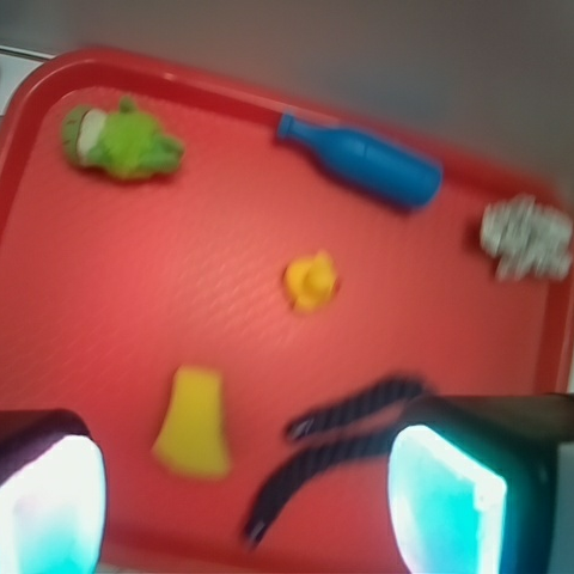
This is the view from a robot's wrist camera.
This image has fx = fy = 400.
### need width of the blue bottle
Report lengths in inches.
1.3 inches.

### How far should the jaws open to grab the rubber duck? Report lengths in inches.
1.3 inches.

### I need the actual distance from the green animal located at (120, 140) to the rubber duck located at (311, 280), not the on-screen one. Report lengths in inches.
5.6 inches.

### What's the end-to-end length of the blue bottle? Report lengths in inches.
4.4 inches.

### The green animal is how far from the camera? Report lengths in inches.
9.1 inches.

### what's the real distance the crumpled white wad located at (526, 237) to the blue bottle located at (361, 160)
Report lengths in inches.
4.9 inches.

